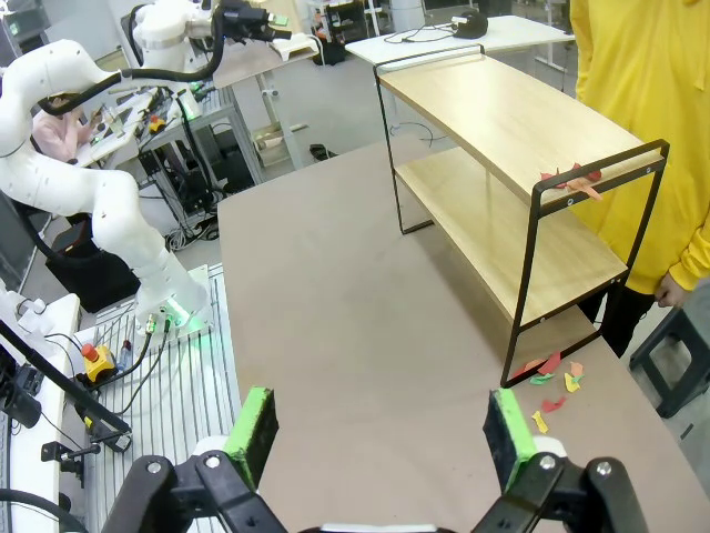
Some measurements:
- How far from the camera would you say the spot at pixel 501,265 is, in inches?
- 20.1in
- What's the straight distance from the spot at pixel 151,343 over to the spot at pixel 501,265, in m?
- 0.859m
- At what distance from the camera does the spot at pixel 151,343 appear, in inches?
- 36.9in
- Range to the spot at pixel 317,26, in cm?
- 475.3cm
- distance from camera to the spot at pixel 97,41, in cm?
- 380.0cm
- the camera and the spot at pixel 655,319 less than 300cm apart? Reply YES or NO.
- YES
